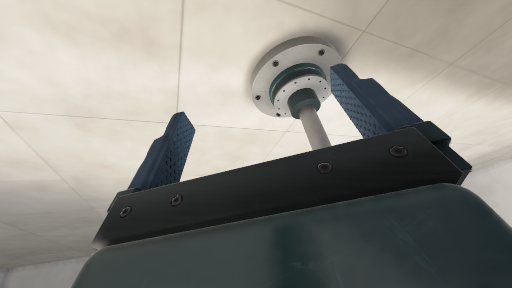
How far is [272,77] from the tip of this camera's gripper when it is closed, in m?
0.63

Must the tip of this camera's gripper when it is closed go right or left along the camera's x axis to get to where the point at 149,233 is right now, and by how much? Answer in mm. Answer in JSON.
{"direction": "left", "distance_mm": 33}

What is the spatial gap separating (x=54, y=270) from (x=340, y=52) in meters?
4.81

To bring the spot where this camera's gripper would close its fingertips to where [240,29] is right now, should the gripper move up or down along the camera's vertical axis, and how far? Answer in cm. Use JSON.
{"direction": "up", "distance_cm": 32.7}

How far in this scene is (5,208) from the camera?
1.32 metres

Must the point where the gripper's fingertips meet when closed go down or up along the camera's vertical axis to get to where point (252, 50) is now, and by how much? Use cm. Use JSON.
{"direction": "up", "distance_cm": 29.4}

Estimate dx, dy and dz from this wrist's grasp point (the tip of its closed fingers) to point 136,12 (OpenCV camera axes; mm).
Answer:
(-321, -321, 377)

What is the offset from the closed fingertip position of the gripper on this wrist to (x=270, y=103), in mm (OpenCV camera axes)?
(64, -146, 712)

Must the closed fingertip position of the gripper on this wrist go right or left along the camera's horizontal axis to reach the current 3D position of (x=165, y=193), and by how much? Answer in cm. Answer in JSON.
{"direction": "left", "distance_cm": 3.3}

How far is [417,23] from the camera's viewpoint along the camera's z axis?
713mm

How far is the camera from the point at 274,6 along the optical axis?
1.892 feet

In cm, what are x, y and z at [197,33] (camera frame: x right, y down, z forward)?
(-18.0, -33.9, 60.1)

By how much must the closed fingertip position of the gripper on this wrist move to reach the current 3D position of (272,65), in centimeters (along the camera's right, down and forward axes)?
(5.9, -24.5, 54.3)

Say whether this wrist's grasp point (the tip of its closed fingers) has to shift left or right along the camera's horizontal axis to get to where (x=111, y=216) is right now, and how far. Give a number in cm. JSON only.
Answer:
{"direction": "left", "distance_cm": 5.3}

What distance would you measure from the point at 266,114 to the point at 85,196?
144.2 centimetres

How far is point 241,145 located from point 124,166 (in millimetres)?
701

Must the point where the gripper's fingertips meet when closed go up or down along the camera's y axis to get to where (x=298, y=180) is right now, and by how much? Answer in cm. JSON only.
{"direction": "down", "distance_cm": 4.3}

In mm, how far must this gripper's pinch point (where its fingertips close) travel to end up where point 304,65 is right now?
631

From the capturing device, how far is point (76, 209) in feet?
5.11

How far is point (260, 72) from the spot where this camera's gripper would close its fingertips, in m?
0.61
